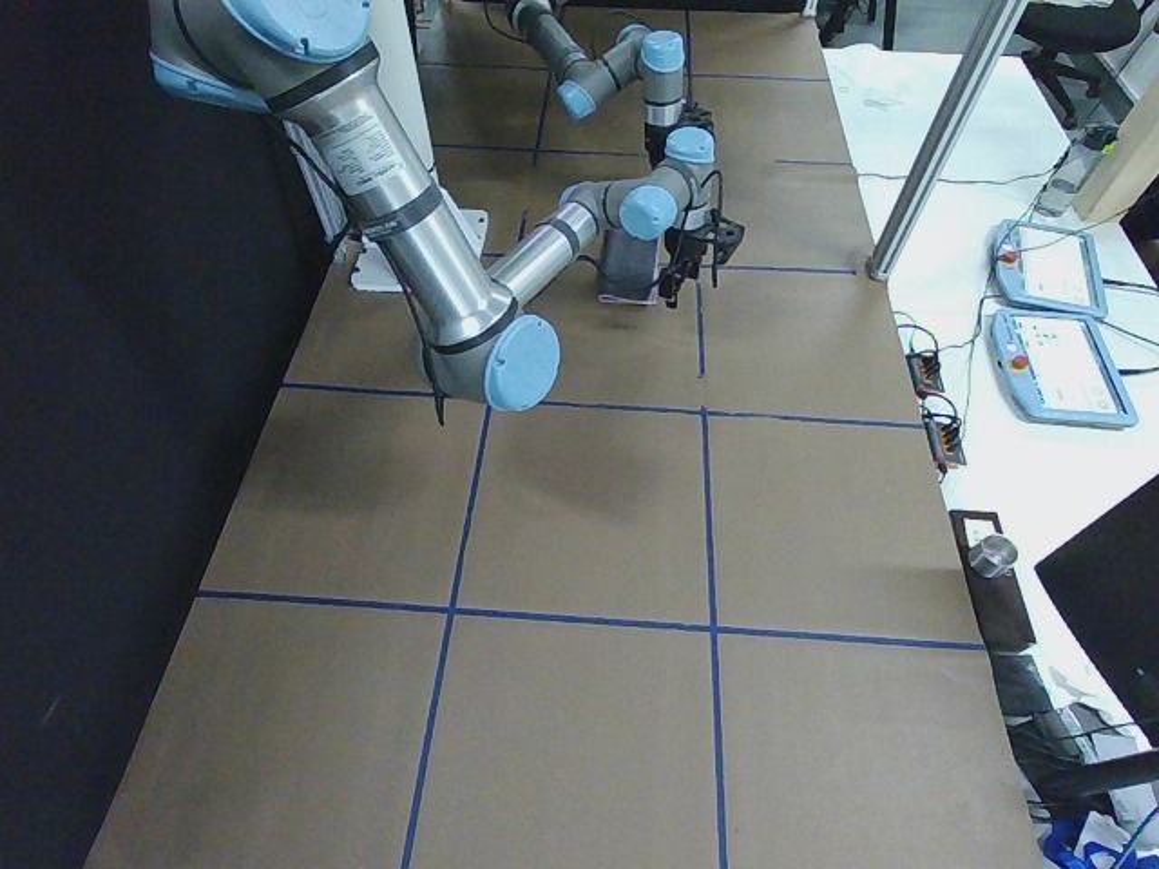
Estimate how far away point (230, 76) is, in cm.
63.5
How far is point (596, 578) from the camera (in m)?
1.051
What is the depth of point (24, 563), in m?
0.805
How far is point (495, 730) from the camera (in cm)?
92.6
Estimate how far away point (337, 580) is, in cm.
105.0
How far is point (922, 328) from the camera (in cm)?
148.8
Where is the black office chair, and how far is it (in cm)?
(1054, 38), 307.2 cm
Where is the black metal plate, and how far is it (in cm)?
(1004, 618), 105.3 cm
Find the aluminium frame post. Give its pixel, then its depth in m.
(951, 129), 1.145 m
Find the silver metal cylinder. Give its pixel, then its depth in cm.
(995, 554), 108.6 cm
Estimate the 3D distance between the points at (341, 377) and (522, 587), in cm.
55.7
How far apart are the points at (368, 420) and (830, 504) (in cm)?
82.7
